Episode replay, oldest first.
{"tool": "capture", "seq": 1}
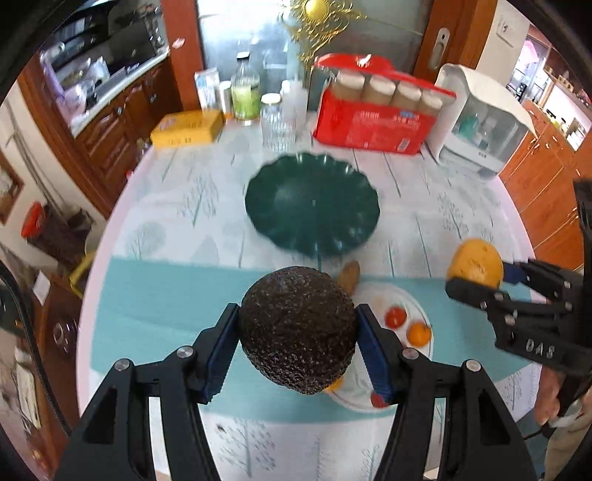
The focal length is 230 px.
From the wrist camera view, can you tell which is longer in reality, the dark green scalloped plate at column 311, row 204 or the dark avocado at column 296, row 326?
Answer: dark green scalloped plate
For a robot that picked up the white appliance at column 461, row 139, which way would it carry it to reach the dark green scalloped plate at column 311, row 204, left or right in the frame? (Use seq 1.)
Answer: left
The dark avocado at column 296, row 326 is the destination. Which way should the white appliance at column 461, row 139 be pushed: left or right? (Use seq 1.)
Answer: left
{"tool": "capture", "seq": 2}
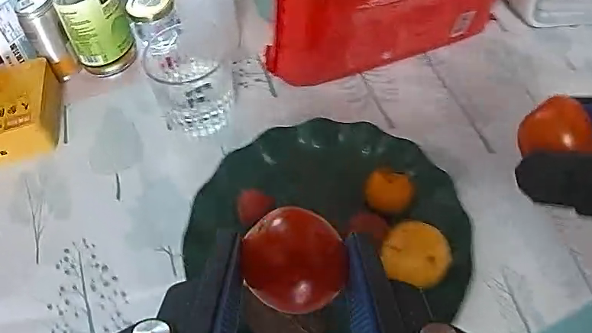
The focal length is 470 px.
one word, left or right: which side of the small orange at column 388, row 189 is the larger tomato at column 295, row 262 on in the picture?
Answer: left
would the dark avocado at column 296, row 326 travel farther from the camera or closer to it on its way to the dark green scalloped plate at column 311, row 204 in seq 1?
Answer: farther
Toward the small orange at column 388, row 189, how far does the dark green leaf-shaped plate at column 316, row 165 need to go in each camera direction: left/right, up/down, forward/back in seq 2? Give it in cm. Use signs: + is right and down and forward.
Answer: [+5.8, +1.7, -4.6]
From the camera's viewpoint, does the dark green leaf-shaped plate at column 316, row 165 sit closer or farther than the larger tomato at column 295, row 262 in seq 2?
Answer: farther
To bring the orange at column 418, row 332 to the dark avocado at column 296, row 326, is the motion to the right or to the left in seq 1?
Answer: left
